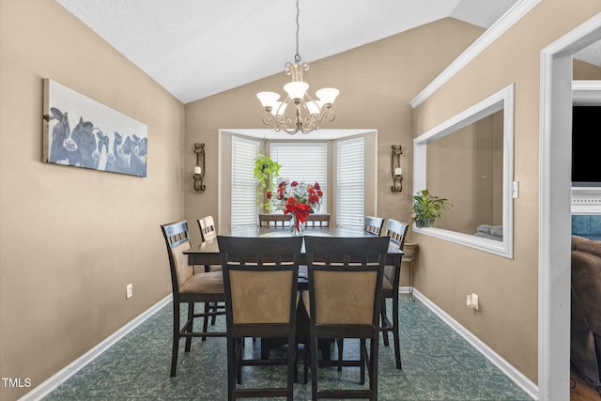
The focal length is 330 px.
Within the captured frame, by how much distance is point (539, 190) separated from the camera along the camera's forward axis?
77.9 inches

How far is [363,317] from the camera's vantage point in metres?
1.83

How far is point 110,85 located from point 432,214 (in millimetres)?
3513

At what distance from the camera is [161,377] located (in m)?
2.23

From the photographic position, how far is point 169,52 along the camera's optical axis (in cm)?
307

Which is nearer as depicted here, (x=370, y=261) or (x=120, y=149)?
(x=370, y=261)

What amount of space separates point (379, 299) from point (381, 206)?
2.71 metres

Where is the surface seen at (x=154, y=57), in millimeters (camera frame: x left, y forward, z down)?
(1380, 3078, -1349)

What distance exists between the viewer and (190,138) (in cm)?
441

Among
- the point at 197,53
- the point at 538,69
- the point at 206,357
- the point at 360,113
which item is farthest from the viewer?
the point at 360,113

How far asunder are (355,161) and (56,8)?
141 inches

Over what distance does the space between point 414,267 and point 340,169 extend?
1.75m

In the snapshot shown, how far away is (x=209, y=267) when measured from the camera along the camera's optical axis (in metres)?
3.24

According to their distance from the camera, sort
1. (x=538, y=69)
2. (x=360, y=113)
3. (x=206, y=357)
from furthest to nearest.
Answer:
(x=360, y=113) > (x=206, y=357) > (x=538, y=69)

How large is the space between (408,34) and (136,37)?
3344 mm

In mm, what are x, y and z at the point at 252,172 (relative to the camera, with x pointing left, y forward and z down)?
(729, 4910, -425)

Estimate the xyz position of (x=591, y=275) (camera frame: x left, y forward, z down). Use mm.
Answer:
(-1824, 2045, 472)

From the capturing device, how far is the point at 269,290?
180 centimetres

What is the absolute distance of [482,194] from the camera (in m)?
4.50

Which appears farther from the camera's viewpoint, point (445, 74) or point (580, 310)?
point (445, 74)

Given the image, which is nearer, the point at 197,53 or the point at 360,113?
the point at 197,53

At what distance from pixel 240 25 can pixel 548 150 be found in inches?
105

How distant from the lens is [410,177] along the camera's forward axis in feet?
14.4
